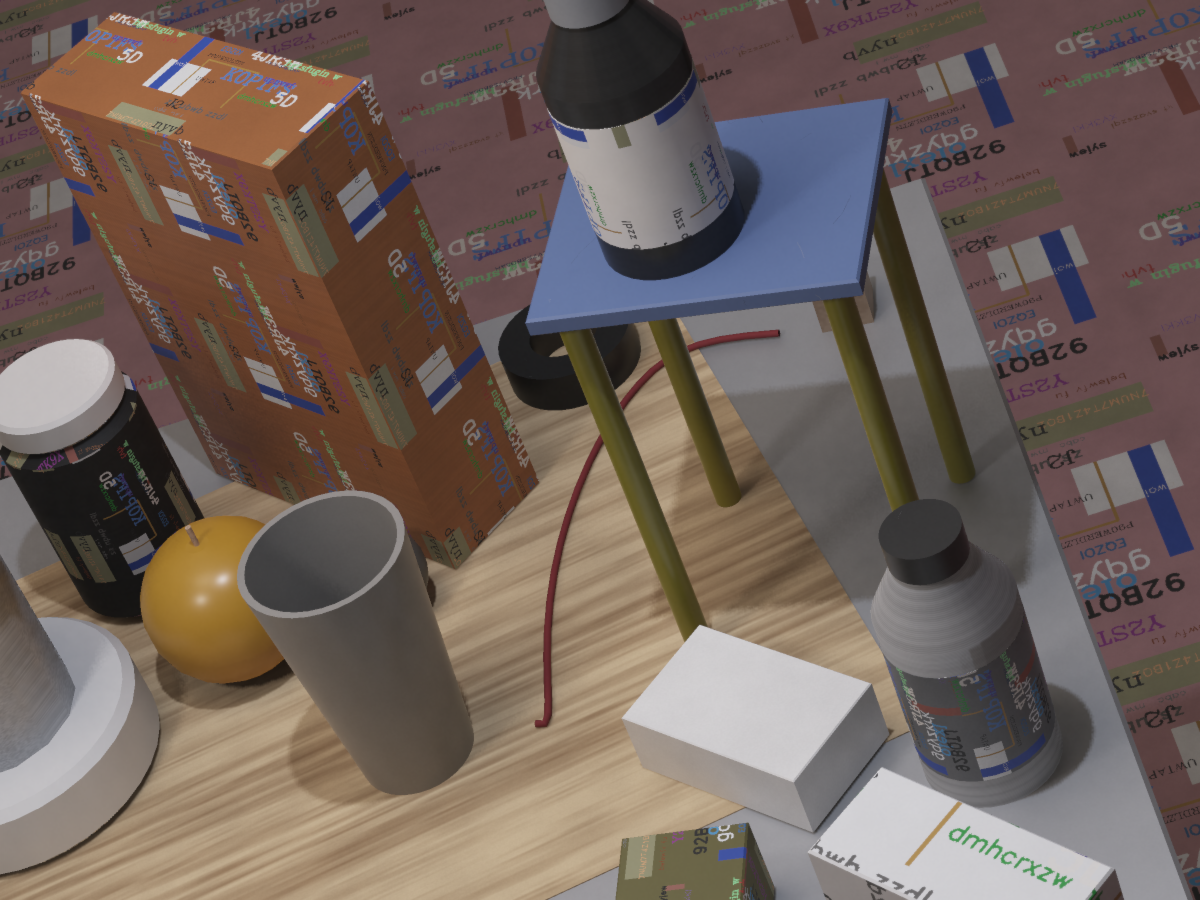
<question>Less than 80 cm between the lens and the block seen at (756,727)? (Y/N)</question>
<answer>N.</answer>
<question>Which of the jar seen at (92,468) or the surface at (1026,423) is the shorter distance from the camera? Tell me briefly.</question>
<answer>Should be the jar seen at (92,468).</answer>
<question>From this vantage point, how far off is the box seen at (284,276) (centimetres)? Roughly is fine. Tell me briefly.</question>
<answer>128 cm from the camera.</answer>
